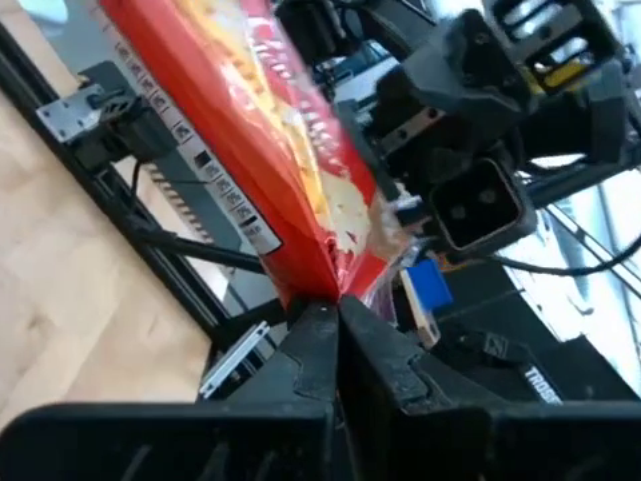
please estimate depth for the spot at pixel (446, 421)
4.6 cm
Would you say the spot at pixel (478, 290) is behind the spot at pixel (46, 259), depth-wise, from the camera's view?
yes
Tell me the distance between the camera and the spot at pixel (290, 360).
7.0 cm
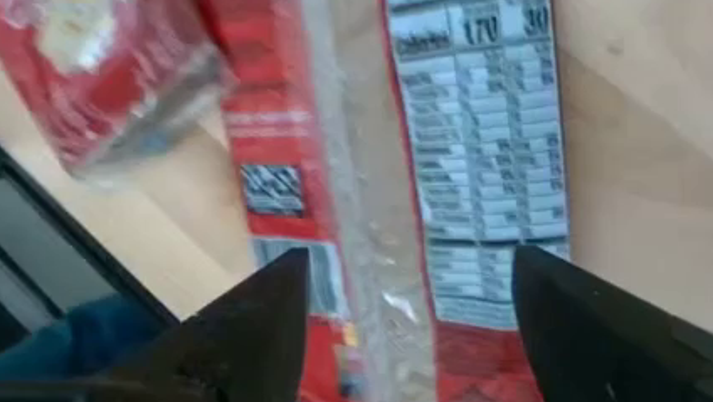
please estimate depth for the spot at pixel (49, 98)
20.5 cm
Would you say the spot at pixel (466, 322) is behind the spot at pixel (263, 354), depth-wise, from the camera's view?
yes
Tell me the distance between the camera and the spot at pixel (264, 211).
18.0 cm
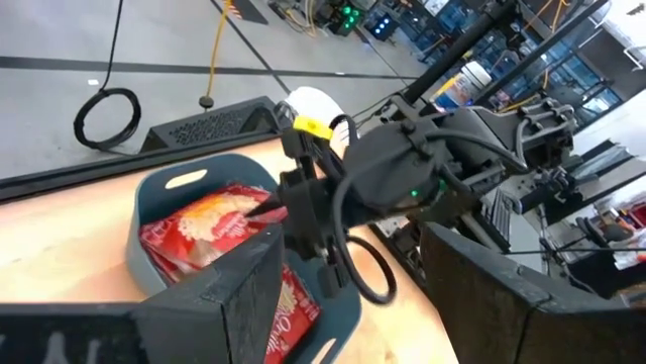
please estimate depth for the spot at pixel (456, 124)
30.1 cm
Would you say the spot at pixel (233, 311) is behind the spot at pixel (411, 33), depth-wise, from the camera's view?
no
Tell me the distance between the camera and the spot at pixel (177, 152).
51.7 cm
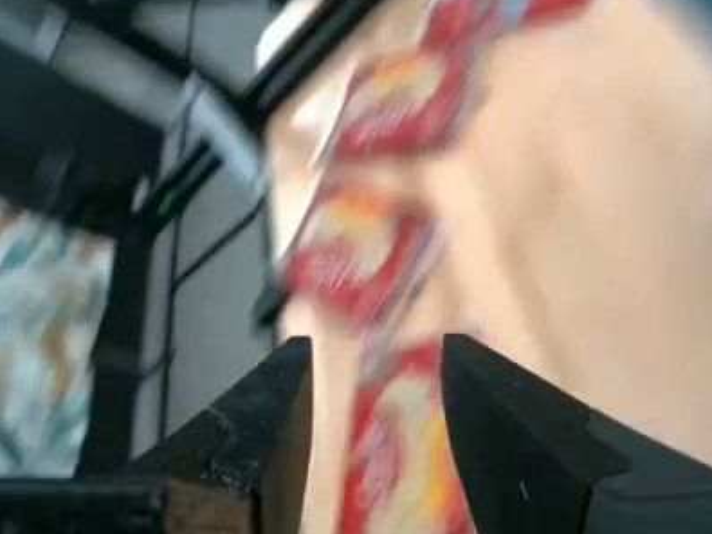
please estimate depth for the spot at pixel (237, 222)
247.6 cm
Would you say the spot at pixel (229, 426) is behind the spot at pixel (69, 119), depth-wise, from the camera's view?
no
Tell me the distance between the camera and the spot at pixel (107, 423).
224.0 cm
